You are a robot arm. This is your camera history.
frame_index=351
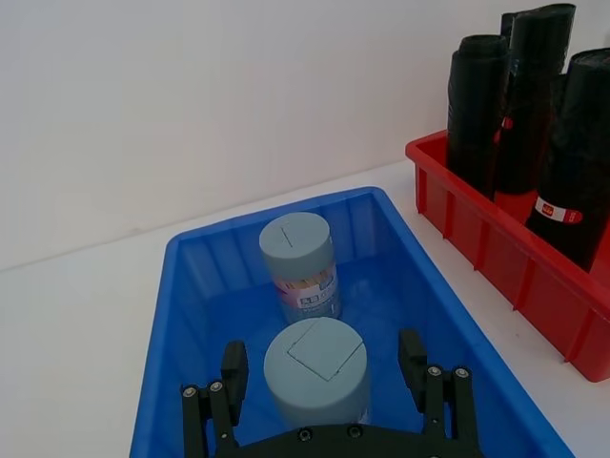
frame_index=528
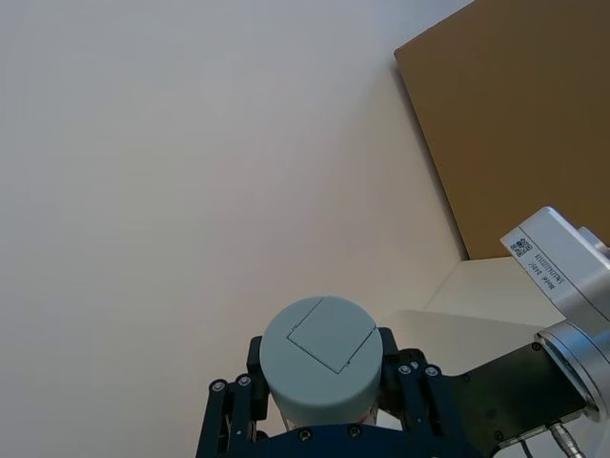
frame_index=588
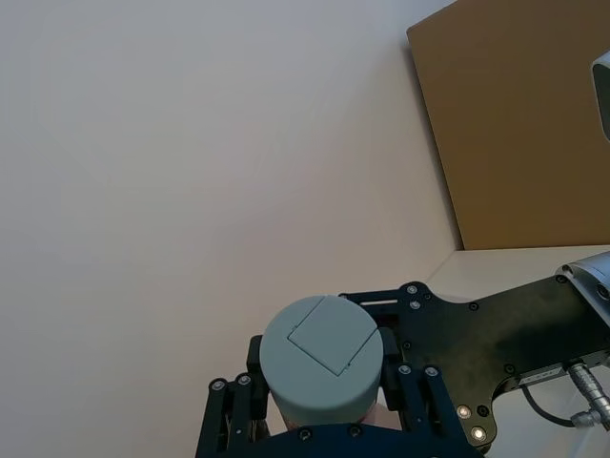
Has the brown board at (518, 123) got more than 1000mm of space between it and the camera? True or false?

False

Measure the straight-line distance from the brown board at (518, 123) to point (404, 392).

Approx. 709mm

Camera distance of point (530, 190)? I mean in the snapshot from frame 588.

Approx. 725mm

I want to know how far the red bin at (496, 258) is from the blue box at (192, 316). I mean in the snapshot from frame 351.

Approx. 225mm

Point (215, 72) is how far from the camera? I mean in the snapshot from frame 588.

Approx. 493mm

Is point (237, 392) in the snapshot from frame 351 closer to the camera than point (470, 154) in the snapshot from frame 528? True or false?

True

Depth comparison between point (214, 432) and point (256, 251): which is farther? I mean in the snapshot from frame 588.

Point (256, 251)

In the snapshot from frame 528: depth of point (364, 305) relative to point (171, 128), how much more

Approx. 187mm

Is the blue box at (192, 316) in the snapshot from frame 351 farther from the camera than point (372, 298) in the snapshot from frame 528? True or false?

False

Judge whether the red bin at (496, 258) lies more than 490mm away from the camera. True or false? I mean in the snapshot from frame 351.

False

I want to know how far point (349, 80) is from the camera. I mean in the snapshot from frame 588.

Approx. 674mm

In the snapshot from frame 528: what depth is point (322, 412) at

Approx. 145mm

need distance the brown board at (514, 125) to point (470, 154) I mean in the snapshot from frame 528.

Approx. 99mm

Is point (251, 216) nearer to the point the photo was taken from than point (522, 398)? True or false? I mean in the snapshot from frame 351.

False

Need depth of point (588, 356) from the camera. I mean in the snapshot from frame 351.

Approx. 218mm

